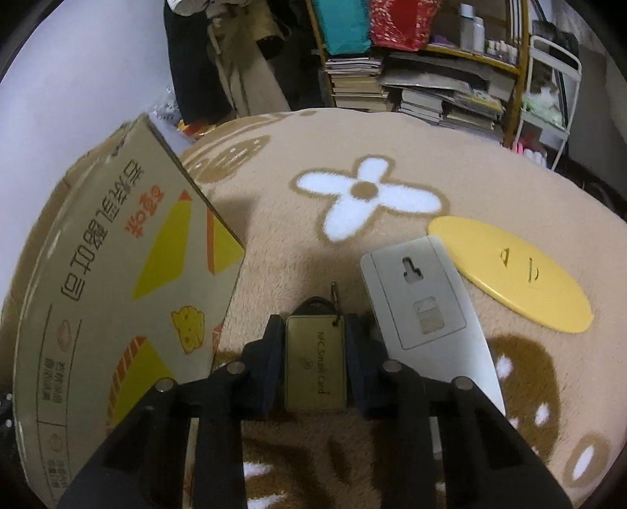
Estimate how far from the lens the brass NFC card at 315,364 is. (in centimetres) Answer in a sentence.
The range from the camera to the brass NFC card at 315,364 is 9.5cm.
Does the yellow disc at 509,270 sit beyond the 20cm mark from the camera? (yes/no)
No.
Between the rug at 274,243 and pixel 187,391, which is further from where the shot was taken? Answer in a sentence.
Given pixel 187,391 and the rug at 274,243, the farther one from the lens is the rug at 274,243.
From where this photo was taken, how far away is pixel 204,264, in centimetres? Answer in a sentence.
The photo places pixel 204,264 at a depth of 11.9cm.
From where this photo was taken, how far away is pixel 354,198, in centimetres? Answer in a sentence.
From the lens, pixel 354,198 is about 16.7cm away.
